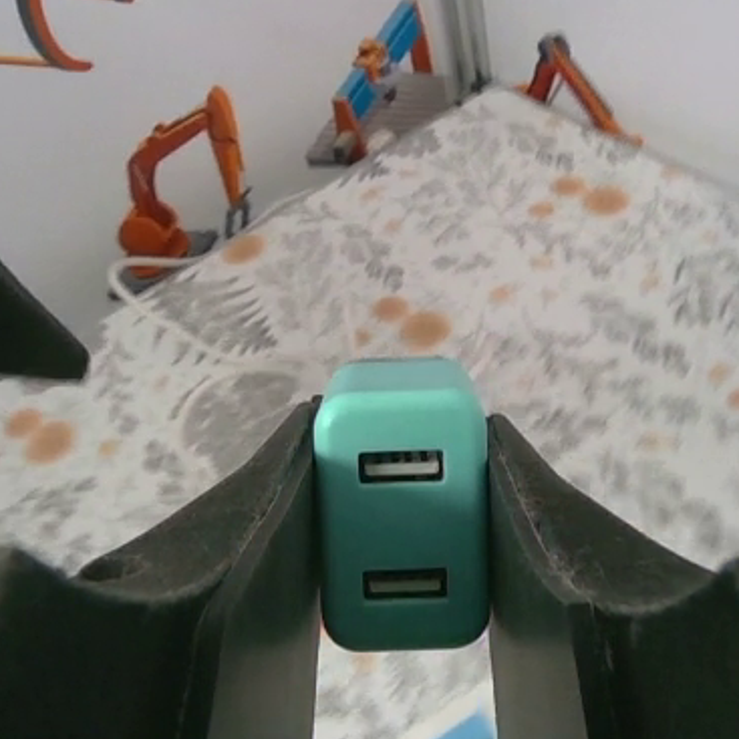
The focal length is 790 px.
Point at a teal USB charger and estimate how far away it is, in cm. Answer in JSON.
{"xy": [399, 502], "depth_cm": 11.6}
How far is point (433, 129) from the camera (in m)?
0.820
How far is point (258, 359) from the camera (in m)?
0.638
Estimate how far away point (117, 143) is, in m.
0.715
